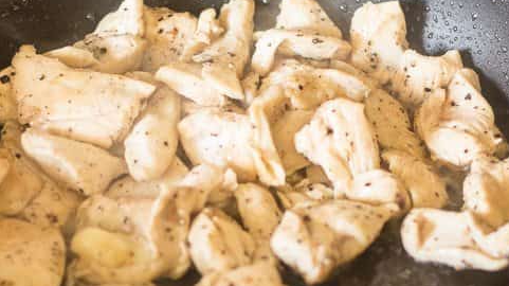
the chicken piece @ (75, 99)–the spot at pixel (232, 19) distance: 9.2 cm
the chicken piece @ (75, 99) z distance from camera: 66.4 cm
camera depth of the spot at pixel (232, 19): 71.6 cm
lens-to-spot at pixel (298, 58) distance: 71.6 cm
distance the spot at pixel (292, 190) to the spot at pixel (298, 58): 7.8 cm
